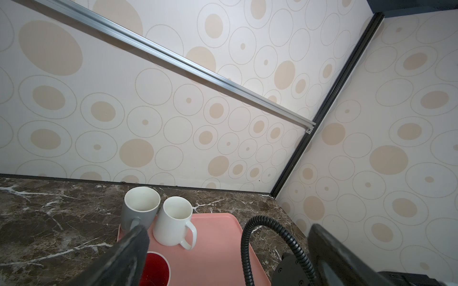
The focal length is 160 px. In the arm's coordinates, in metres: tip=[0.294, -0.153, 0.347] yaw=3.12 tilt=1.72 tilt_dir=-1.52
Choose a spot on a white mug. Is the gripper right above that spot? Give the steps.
White mug: at (174, 222)
Where the gripper would land: below the image
Gap right in the image: about -0.024 m
Gap up in the image: about 0.255 m
Image right, in the arm's axes = (cos(yaw), sin(yaw)) = (cos(3.12), sin(3.12)) = (-1.000, 0.022)
Image up, in the arm's axes = (-sin(yaw), cos(yaw)) = (-0.022, -1.000)
Move = gap right * image right + gap up * image up = -0.024 * (-1.000, 0.022) + 0.255 * (-0.022, -1.000) = (0.018, -0.256) m
New position = tip + move = (0.294, -0.153) + (0.018, -0.256) = (0.312, -0.409) m
Length of the move = sqrt(0.018^2 + (-0.256)^2) = 0.257 m
Lined up (within 0.02 m)? 0.257 >= 0.02, so no
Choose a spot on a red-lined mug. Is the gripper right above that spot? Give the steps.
Red-lined mug: at (156, 269)
Where the gripper would land: below the image
Gap right in the image: about -0.023 m
Gap up in the image: about 0.165 m
Image right, in the arm's axes = (cos(yaw), sin(yaw)) = (cos(3.12), sin(3.12)) = (-1.000, 0.022)
Image up, in the arm's axes = (-sin(yaw), cos(yaw)) = (-0.022, -1.000)
Move = gap right * image right + gap up * image up = -0.023 * (-1.000, 0.022) + 0.165 * (-0.022, -1.000) = (0.019, -0.166) m
New position = tip + move = (0.294, -0.153) + (0.019, -0.166) = (0.313, -0.319) m
Length of the move = sqrt(0.019^2 + (-0.166)^2) = 0.167 m
Lined up (within 0.02 m)? 0.167 >= 0.02, so no
